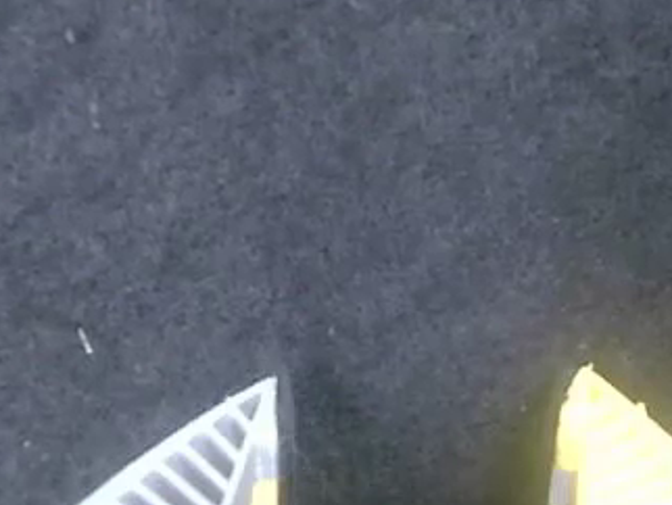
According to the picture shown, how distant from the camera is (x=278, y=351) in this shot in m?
0.120

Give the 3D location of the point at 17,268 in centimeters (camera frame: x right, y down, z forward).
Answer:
(-3.8, 0.2, 11.6)

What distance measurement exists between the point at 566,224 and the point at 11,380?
72mm

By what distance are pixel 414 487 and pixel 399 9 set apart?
6.1cm

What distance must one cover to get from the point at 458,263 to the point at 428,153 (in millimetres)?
15

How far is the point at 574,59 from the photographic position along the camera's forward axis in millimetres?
117

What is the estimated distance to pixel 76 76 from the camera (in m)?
0.112

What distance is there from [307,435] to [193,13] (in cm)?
5.4

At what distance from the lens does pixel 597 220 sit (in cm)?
12.1

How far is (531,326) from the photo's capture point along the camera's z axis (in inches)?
4.83

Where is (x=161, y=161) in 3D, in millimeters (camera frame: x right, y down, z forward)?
(-21, -11, 115)

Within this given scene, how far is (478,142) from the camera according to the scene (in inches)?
4.63

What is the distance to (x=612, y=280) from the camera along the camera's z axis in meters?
0.123

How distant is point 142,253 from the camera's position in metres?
0.117

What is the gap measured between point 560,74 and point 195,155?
0.046 m

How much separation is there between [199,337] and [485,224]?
3.9 centimetres

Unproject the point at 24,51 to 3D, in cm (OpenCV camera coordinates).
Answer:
(-3.5, -2.3, 11.1)

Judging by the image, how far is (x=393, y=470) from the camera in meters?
0.124
